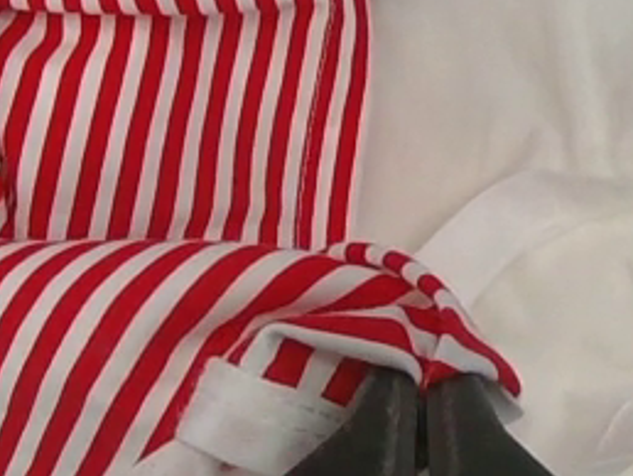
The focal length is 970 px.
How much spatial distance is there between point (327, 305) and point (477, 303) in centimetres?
13.4

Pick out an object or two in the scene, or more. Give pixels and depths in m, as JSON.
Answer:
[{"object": "striped cloth", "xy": [67, 65], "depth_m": 0.243}]

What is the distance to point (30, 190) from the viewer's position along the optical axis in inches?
9.56

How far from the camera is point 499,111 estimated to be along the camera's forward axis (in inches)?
11.69

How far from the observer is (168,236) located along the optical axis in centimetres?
24.7

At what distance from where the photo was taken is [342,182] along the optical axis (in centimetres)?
25.4

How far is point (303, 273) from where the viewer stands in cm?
15.9

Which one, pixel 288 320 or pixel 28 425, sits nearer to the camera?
pixel 288 320

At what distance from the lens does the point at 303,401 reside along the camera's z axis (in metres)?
0.142

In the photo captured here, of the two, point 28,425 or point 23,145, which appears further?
point 23,145

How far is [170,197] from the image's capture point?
246mm

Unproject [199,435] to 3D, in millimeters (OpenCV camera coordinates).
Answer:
(-17, 29, 147)

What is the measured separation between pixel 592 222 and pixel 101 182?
14.0 cm

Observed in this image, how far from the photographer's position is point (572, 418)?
0.274 m

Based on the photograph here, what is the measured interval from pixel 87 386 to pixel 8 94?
98 mm

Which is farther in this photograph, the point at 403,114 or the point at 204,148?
the point at 403,114

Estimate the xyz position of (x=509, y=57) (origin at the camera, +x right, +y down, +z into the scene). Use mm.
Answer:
(60, -56, 296)

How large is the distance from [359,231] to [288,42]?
70 mm
